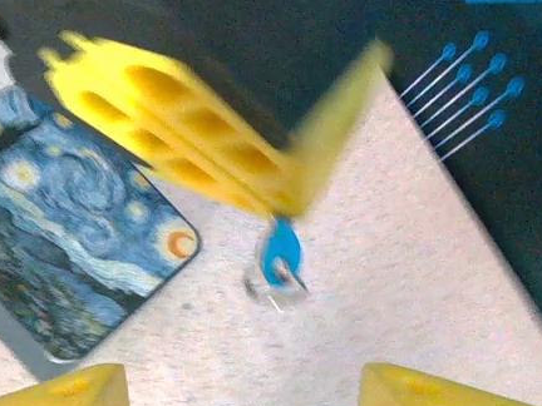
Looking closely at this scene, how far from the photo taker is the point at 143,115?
8.9cm

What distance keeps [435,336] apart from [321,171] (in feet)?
1.534

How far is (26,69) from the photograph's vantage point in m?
0.090

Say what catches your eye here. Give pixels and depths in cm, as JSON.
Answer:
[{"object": "box", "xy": [47, 207], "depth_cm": 30.2}]

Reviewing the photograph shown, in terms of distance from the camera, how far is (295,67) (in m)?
0.079

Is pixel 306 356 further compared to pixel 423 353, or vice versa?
pixel 423 353

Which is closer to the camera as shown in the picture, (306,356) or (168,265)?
(168,265)

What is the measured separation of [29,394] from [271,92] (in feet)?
0.201

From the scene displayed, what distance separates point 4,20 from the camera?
81mm

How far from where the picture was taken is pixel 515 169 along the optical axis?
2.053ft

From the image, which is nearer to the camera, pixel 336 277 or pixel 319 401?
pixel 319 401

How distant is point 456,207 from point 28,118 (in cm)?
51.7

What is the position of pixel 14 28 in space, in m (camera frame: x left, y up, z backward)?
(0.044, 0.030, -0.080)

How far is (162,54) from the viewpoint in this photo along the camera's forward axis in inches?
2.72

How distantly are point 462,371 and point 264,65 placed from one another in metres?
0.513

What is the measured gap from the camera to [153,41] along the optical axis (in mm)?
67

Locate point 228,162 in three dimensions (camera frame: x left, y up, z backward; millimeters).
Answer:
(8, 8, -94)

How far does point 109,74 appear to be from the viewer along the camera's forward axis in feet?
0.260
